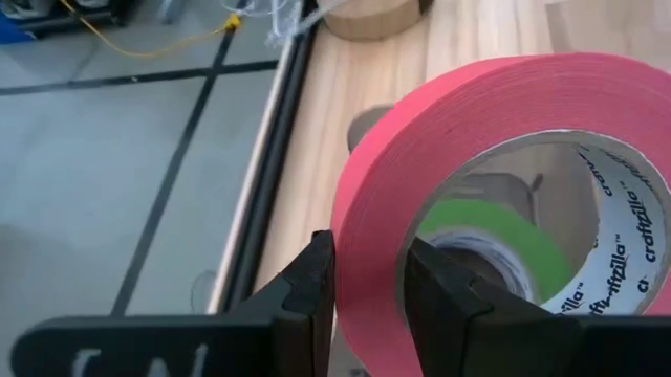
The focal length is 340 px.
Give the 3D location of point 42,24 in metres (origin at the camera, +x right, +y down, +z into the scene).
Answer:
(-2.161, -1.225, 2.457)

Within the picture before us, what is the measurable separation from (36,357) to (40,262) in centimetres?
211.2

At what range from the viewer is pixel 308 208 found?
30.9cm

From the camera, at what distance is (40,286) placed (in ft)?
5.023

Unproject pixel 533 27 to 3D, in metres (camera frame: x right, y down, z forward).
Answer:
(0.191, -0.162, 0.330)

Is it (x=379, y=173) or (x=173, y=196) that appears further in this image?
(x=173, y=196)

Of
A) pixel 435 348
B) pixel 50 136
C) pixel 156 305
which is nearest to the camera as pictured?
pixel 435 348

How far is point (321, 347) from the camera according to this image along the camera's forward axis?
7.4cm

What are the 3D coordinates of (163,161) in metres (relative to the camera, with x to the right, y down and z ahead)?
(-0.875, -0.151, 1.685)

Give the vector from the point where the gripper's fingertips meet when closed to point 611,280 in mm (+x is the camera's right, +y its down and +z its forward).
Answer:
(84, 11, 6)

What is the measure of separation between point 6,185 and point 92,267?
0.974 metres

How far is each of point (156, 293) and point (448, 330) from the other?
5.051ft

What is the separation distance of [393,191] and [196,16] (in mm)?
2585

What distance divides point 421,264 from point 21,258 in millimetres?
2231

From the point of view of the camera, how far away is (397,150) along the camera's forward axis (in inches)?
3.19

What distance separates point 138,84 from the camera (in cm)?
203.4

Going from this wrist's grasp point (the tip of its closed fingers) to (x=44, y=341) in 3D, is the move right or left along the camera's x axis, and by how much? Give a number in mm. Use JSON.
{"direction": "left", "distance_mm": 40}

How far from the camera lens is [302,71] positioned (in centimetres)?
38.3

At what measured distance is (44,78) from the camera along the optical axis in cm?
235.6

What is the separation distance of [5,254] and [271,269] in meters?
2.126

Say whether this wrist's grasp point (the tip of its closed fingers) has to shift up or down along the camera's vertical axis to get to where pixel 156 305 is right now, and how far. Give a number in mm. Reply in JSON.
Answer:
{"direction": "down", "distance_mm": 430}

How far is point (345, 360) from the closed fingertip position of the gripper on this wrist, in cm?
16.5

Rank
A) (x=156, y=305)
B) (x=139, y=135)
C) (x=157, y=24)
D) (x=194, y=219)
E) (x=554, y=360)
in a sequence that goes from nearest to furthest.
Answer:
(x=554, y=360)
(x=156, y=305)
(x=194, y=219)
(x=139, y=135)
(x=157, y=24)

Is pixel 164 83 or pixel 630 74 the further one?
pixel 164 83

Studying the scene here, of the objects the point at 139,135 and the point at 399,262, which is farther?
the point at 139,135

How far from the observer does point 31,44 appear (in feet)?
8.646

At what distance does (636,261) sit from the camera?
11.0 cm
